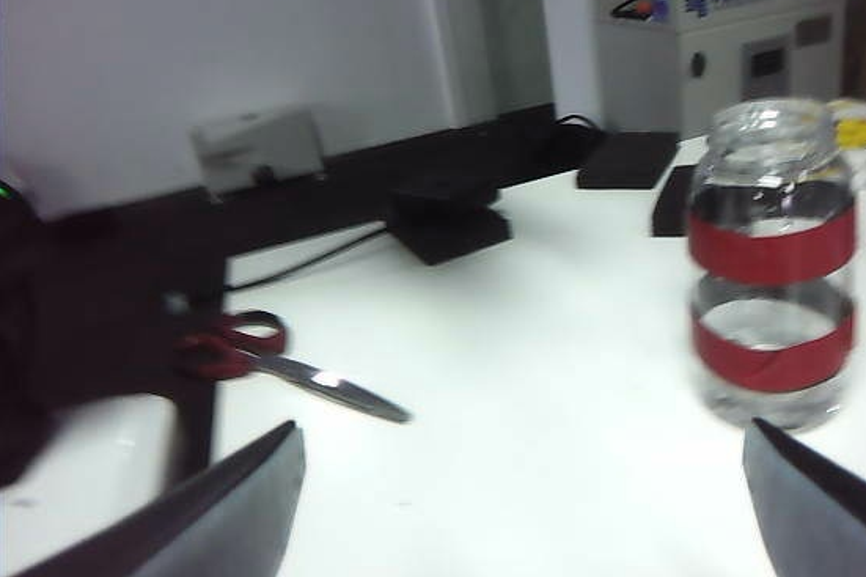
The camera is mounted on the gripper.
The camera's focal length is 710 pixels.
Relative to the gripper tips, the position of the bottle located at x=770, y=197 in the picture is higher.
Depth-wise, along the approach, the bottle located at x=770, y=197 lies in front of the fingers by 17cm.
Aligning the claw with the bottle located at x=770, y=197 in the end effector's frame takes 10cm right and 4cm down.
